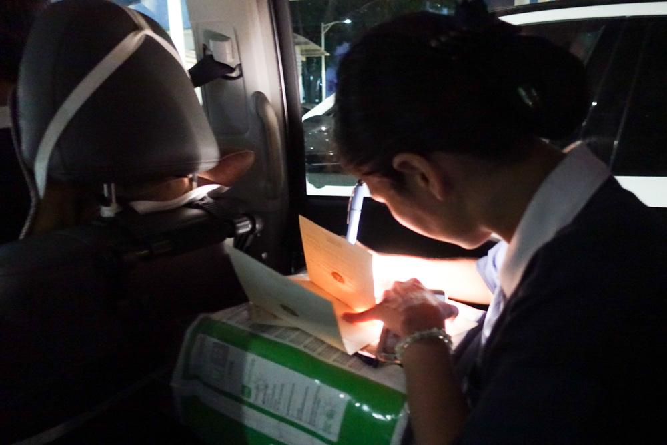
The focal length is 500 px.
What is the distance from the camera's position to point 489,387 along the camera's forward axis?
54cm

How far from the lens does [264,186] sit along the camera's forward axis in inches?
56.4

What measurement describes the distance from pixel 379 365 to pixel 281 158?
2.58 feet

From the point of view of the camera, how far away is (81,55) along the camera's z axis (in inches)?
34.1

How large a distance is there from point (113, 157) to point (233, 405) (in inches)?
18.8

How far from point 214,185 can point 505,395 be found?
2.80 feet

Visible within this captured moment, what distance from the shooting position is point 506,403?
0.51 m

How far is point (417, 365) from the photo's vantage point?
71cm

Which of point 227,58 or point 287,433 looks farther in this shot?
point 227,58

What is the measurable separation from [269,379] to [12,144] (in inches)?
33.4

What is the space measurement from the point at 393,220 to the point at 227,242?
0.47m

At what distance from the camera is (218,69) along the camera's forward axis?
51.3 inches

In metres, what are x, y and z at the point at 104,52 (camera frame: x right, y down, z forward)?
(-0.40, -0.30, 0.88)

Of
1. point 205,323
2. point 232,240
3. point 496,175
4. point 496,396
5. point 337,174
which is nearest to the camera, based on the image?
point 496,396

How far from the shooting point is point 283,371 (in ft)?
2.71

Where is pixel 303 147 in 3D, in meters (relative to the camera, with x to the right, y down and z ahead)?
(-0.09, -0.22, 1.51)

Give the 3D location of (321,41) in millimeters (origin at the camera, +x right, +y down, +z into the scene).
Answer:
(-35, -515, 1427)

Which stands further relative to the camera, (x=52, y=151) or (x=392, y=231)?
(x=392, y=231)

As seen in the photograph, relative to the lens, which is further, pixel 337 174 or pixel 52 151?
pixel 337 174

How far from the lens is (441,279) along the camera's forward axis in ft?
3.66

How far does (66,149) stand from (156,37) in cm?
29

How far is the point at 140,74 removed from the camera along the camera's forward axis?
3.00 feet

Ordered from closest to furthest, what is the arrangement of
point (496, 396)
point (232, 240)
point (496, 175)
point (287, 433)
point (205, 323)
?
point (496, 396)
point (496, 175)
point (287, 433)
point (205, 323)
point (232, 240)
